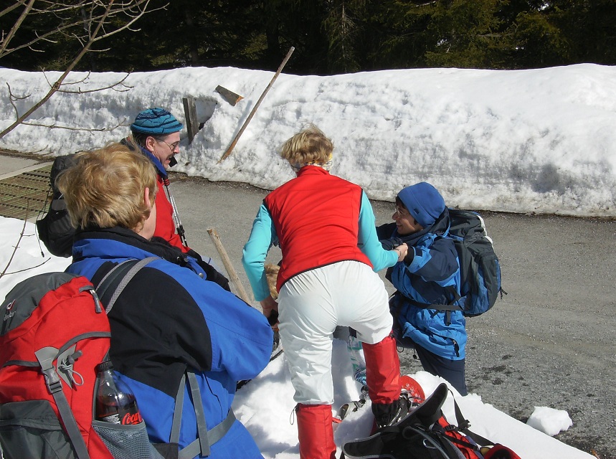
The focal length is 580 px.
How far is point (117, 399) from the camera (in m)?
1.594
